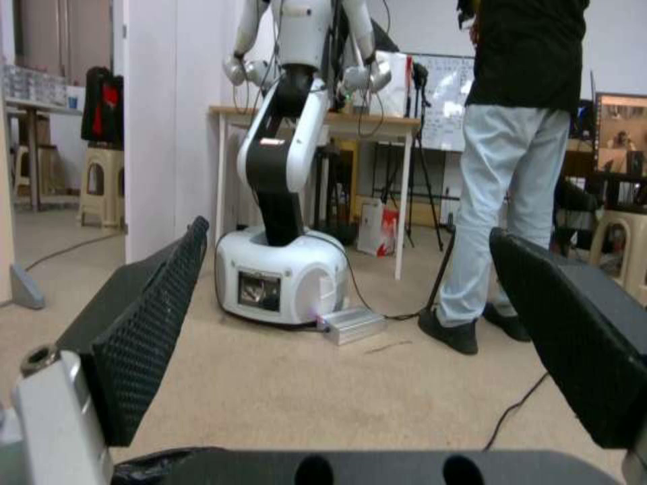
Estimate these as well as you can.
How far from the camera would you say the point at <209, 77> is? About 2.09 m.
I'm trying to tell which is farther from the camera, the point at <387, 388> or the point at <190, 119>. The point at <190, 119>.
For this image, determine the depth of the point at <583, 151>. About 2.00 m.
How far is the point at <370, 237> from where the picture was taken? About 2.37 m.
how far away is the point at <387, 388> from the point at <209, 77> About 1.83 m.
